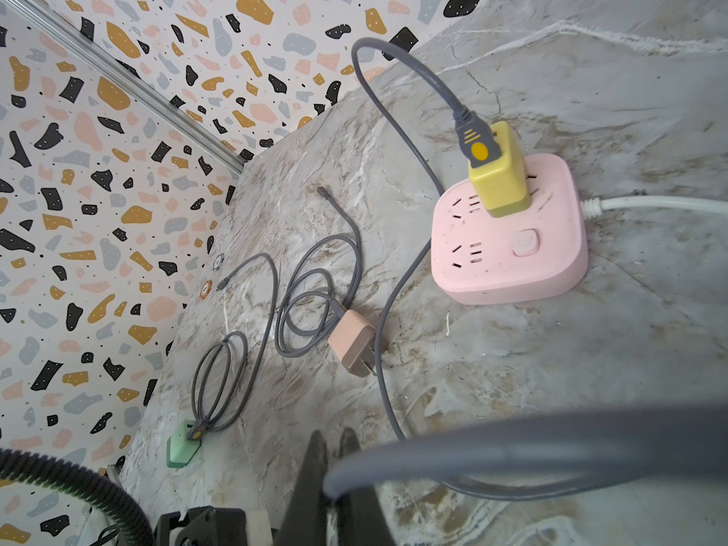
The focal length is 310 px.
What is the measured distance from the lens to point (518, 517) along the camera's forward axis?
0.603ft

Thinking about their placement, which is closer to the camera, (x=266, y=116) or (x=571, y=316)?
(x=571, y=316)

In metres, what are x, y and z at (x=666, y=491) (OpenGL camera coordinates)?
(0.138, -0.094, -0.157)

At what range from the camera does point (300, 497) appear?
67 mm

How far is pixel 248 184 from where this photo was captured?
2.349 ft

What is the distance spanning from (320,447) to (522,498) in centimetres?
16.0

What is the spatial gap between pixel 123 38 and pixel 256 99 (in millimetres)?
276

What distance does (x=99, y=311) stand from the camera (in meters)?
0.592

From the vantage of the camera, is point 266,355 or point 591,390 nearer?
point 591,390

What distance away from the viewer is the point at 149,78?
0.638m

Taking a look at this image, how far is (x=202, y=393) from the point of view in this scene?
459 mm

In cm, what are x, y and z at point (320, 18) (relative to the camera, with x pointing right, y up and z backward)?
(-7.3, 38.3, -48.6)

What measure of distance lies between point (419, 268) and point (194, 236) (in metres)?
0.671

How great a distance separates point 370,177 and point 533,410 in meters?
0.302

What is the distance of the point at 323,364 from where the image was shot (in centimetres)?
32.4

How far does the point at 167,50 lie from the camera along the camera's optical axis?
1.885 ft

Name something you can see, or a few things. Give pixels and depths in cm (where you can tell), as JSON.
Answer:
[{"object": "pink power strip", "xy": [513, 264], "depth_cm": 21.2}, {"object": "grey cable", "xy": [565, 450]}]
